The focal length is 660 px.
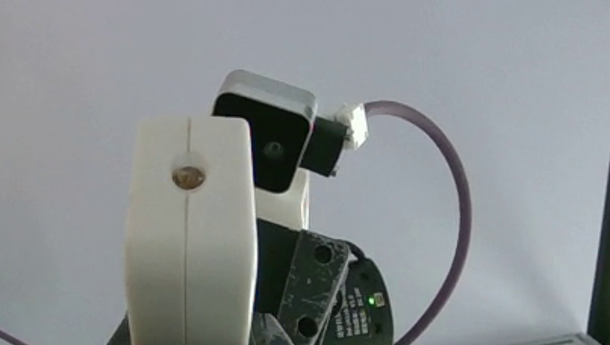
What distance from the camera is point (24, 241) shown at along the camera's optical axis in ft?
2.630

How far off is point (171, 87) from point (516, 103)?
455mm

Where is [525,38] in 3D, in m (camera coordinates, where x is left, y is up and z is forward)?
(-0.274, 0.167, 0.903)

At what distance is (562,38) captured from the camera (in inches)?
36.07

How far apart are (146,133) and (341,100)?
0.761 metres

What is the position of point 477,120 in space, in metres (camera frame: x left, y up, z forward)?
(-0.222, 0.066, 0.917)

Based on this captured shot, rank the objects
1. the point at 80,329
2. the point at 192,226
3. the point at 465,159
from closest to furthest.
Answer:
the point at 192,226, the point at 80,329, the point at 465,159

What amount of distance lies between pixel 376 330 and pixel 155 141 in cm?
26.4

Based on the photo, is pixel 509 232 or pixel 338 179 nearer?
pixel 338 179

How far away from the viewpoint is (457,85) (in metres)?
0.897

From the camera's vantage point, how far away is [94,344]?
2.836ft

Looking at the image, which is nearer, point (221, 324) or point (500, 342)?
point (221, 324)

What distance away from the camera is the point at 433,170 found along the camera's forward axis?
3.023 ft

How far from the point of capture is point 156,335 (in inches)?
4.00

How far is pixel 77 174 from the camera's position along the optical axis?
31.39 inches

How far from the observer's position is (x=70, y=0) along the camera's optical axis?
0.744 meters

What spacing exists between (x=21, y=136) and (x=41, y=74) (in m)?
0.080

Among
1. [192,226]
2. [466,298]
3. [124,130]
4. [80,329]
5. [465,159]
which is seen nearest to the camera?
[192,226]

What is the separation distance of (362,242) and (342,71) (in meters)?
0.238

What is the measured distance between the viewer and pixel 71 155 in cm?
78.9

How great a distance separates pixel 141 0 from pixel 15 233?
0.332m

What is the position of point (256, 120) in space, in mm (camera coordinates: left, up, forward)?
(21, 21, 278)

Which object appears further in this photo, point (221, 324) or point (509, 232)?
point (509, 232)
